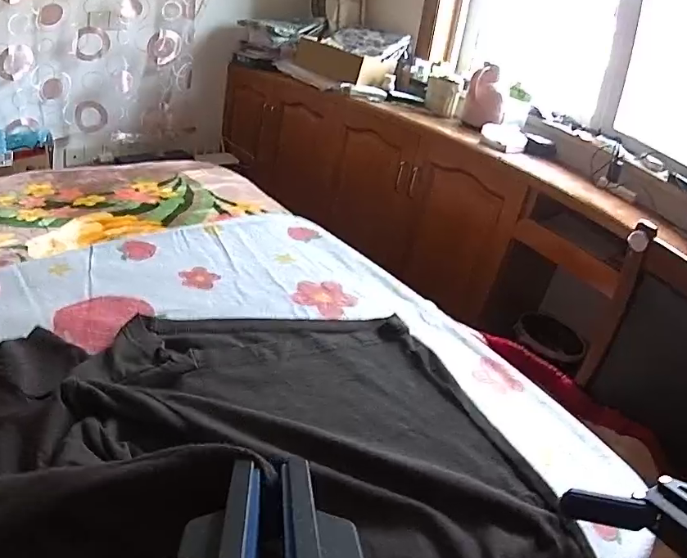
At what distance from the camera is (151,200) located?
3.988 feet

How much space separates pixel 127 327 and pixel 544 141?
154.0 centimetres

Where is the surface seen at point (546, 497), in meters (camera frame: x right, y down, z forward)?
(0.131, 0.129, 0.278)

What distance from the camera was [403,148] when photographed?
159.0 centimetres

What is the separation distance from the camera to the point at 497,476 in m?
0.287

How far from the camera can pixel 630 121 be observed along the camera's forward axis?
1.479 metres

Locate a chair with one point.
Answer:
[612,294]

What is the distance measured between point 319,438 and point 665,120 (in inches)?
66.58

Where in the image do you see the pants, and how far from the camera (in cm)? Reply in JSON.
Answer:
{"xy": [284, 410], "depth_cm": 29.5}

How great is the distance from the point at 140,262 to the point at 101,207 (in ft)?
2.744

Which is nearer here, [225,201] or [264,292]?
[264,292]

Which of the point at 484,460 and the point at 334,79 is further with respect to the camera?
the point at 334,79

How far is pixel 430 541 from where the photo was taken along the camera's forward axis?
23.3 centimetres

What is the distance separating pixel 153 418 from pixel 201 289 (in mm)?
163

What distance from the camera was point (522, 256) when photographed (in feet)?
4.751

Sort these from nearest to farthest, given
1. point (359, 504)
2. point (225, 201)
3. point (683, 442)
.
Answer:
1. point (359, 504)
2. point (683, 442)
3. point (225, 201)

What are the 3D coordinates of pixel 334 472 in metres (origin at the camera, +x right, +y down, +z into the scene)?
(-0.003, 0.100, 0.251)

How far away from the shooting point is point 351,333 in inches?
15.10

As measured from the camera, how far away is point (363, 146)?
1711mm
